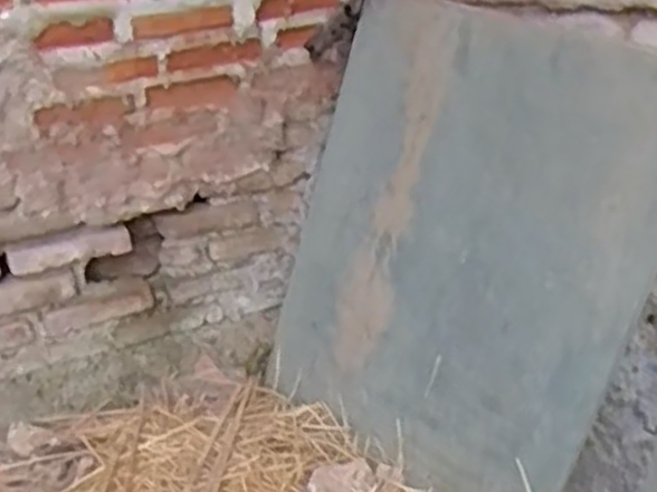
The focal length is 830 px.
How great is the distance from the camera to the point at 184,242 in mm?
1597

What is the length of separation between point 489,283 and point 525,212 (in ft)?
0.385

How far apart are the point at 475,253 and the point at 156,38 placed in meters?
0.671

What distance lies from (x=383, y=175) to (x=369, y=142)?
0.072 meters

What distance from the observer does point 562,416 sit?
111.3cm

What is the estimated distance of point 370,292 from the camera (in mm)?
1433

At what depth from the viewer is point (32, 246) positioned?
4.759 ft

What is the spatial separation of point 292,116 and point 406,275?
438mm

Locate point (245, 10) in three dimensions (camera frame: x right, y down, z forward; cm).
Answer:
(-14.8, -41.7, 149.0)

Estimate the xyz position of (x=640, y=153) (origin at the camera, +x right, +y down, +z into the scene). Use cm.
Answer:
(38.7, -11.4, 106.1)

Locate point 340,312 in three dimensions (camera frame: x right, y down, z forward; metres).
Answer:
(0.021, 0.123, 1.516)

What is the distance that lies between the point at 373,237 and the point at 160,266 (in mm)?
454

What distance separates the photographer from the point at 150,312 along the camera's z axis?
159.5 cm

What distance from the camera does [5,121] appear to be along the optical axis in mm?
1359

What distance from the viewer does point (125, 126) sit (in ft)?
4.783

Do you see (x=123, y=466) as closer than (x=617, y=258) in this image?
No

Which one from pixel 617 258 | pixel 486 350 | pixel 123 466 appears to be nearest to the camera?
pixel 617 258

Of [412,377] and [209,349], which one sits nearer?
[412,377]

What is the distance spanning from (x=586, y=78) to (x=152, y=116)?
0.740 meters

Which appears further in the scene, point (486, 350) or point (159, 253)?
point (159, 253)

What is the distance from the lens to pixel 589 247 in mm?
1106

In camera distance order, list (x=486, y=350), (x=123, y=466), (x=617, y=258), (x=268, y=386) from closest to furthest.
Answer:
(x=617, y=258), (x=486, y=350), (x=123, y=466), (x=268, y=386)

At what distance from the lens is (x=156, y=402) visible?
152.5cm
